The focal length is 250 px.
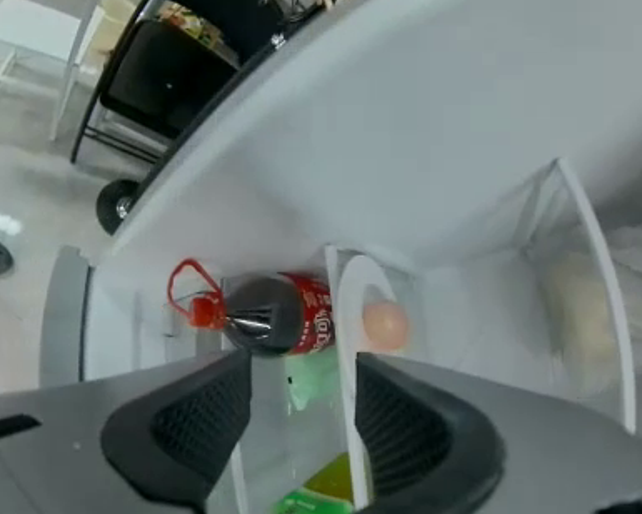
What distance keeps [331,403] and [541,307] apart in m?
0.375

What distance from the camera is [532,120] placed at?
10.2 cm

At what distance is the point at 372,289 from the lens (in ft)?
0.793

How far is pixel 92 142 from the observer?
32.55 inches

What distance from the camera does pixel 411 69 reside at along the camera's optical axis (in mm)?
78

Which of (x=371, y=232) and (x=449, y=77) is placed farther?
(x=371, y=232)

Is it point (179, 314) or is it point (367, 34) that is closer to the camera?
point (367, 34)

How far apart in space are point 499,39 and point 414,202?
0.125 m

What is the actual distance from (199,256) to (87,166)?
1141 mm

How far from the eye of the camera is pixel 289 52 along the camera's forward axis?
0.086m

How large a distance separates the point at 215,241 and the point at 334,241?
10.6 cm

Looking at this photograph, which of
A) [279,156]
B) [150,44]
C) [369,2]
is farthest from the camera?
[150,44]

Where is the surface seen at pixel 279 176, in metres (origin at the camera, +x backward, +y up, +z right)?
(-0.136, 0.045, -0.023)

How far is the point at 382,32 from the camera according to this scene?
0.065 m

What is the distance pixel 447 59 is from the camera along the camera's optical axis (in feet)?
0.239

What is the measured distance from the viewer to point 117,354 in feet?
0.978

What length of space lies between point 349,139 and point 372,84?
0.032 metres

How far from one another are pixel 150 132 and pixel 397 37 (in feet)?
3.818

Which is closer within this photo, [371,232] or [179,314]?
[371,232]

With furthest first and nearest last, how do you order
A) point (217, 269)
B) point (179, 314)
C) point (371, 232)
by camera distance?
point (179, 314), point (217, 269), point (371, 232)

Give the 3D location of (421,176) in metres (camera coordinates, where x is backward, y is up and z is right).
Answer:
(-0.148, 0.050, 0.063)

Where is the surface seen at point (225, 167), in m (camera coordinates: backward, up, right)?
(-0.124, 0.047, -0.051)

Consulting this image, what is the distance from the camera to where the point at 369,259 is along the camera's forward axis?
245mm
